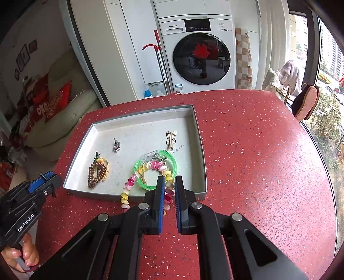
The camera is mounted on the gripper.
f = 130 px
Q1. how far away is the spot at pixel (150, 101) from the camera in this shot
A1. Roughly 42.2 cm.

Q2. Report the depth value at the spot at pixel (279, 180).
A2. About 17.4 cm from the camera.

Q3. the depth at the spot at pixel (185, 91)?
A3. It's about 117.9 cm away.

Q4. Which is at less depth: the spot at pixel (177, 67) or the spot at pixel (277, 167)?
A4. Going with the spot at pixel (277, 167).

